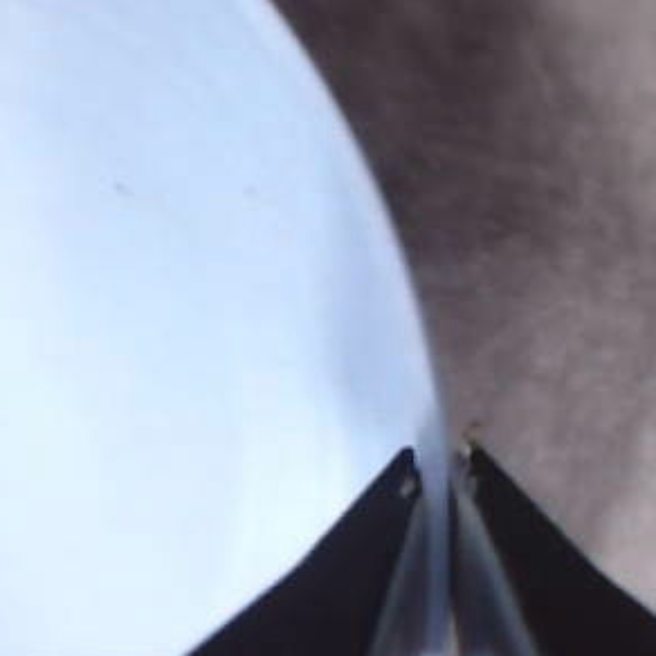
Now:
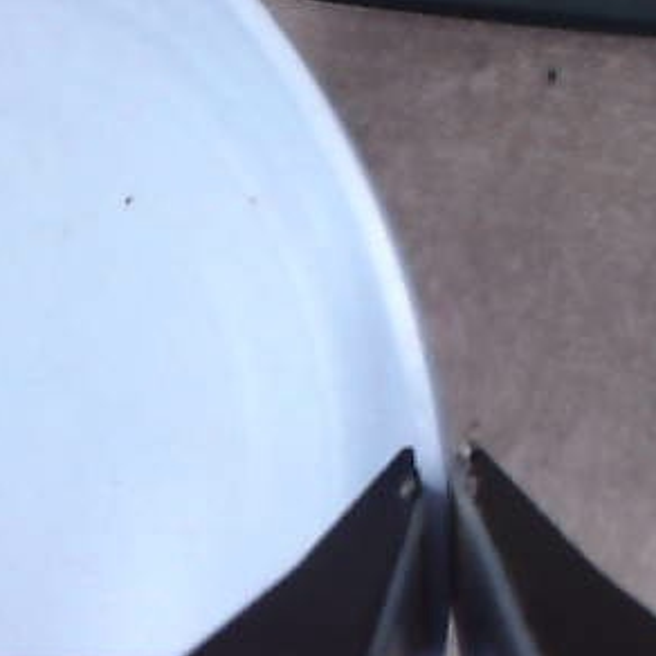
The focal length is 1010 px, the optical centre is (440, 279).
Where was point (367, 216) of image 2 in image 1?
moved
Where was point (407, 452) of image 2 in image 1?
on the gripper
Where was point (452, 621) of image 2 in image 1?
on the gripper
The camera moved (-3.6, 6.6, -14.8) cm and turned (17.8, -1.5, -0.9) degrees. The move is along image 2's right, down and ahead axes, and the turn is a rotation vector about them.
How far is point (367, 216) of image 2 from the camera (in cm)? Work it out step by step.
Match in image 1: it moved, so can't triangulate
Depth ≈ 12.4 cm
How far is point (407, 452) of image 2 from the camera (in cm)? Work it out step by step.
Match in image 1: it moves with the camera, so can't triangulate
Depth ≈ 12.6 cm
